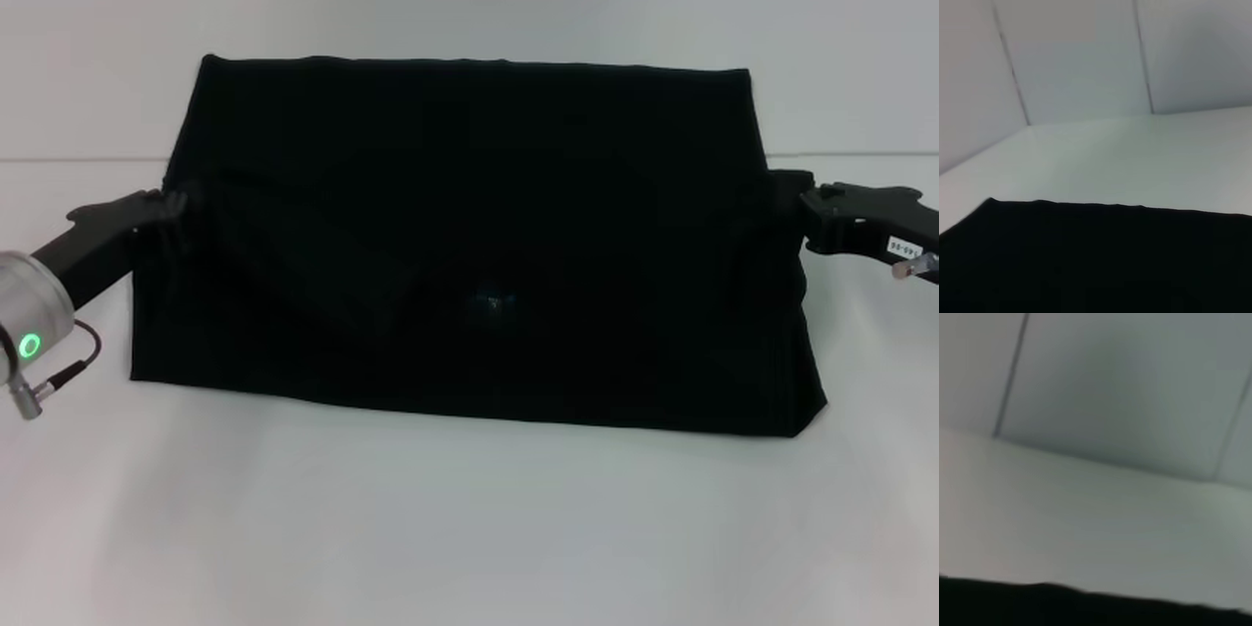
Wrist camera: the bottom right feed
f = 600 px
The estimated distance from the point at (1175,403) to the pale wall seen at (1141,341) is 12.2cm.
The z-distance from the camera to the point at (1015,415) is 91.7cm.
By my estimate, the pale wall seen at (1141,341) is 93.9cm from the camera.
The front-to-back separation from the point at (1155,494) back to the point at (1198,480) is 17.1cm.
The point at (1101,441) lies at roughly 97.4cm from the camera.
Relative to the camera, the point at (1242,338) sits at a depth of 99.0cm.
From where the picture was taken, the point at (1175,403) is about 99.2cm away.
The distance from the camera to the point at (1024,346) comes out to 88.7cm.
